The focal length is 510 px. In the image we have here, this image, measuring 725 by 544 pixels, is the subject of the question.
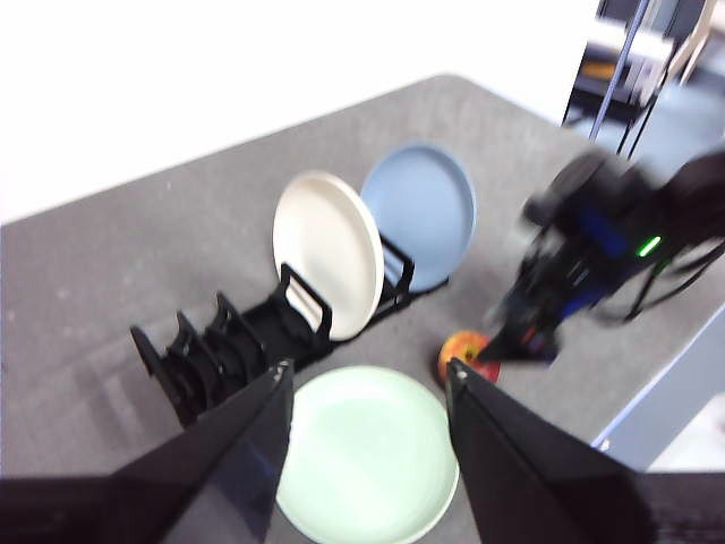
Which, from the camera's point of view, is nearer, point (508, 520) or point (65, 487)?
point (65, 487)

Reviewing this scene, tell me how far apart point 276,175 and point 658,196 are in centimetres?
63.7

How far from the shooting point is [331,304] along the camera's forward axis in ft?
2.132

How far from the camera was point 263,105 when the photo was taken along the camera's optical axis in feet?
3.169

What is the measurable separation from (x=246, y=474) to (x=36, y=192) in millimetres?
863

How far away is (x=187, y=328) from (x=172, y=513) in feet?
1.770

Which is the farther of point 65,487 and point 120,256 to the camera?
point 120,256

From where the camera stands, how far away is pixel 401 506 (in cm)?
51.0

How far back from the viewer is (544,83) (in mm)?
1564

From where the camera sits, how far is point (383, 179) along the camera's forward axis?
2.406 feet

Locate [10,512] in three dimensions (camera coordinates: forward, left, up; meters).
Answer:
(0.052, 0.037, -0.025)

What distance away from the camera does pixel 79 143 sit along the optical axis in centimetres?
79.1

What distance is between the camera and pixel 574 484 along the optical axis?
71 millimetres

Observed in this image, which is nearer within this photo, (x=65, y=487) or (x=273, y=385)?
(x=65, y=487)

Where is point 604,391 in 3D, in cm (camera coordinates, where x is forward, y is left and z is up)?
(63.1, -28.4, -14.5)

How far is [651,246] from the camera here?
0.433 metres

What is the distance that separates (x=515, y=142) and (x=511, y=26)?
464 millimetres
